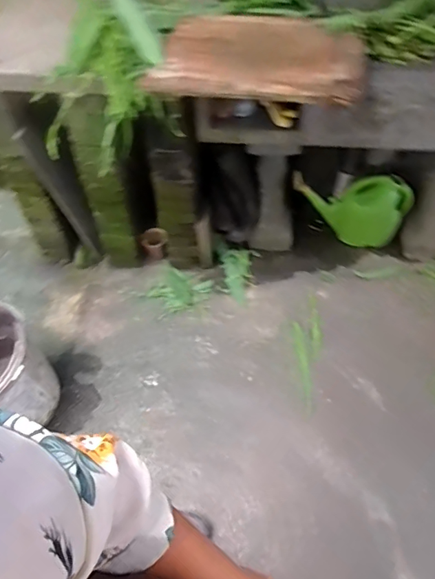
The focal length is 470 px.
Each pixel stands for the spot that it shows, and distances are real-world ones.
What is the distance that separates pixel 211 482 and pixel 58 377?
561 mm

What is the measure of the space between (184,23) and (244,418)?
43.50 inches

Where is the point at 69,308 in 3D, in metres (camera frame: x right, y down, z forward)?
(-0.527, 0.068, 1.677)

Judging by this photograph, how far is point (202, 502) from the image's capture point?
4.150ft

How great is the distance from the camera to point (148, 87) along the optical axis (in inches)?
43.56

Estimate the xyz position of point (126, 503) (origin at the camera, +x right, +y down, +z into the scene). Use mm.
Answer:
(-70, 164, 362)

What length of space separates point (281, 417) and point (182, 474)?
1.079ft

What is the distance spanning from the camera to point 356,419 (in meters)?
1.367

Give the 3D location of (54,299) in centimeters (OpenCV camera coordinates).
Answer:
(-59.5, 3.6, 171.2)

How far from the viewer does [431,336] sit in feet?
4.973

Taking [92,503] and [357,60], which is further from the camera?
[357,60]

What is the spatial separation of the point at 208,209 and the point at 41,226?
599mm

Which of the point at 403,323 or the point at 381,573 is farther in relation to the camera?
the point at 403,323

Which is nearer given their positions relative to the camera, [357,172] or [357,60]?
[357,60]

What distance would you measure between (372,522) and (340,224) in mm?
971

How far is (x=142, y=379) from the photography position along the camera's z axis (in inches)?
58.35

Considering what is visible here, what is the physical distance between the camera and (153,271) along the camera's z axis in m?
1.732

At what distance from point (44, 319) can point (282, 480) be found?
3.137 ft

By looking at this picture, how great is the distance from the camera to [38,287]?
1795 millimetres

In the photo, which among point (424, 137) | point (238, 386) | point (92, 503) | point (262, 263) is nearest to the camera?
point (92, 503)

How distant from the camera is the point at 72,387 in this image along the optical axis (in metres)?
1.466

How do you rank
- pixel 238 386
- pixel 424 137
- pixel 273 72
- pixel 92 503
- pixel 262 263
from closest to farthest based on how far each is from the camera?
pixel 92 503
pixel 273 72
pixel 424 137
pixel 238 386
pixel 262 263

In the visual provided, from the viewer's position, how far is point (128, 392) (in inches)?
57.49
